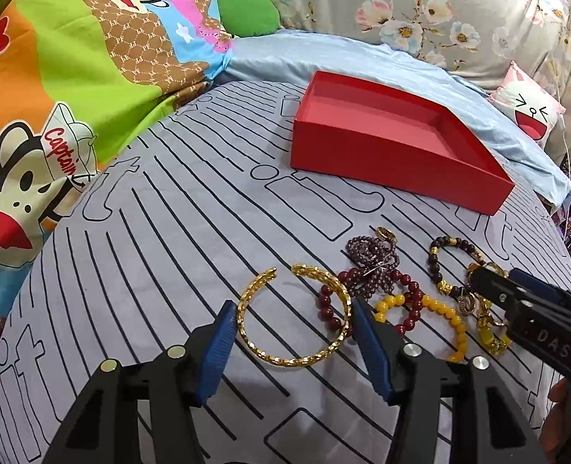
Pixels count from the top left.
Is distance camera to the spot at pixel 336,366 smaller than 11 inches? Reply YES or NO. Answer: YES
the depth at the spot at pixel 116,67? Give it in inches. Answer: 10.3 inches
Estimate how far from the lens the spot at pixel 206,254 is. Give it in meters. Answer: 0.158 meters
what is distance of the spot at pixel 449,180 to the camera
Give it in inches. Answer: 7.7 inches
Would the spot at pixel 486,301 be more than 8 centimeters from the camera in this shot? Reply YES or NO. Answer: YES
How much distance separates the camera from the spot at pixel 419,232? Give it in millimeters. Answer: 185 millimeters
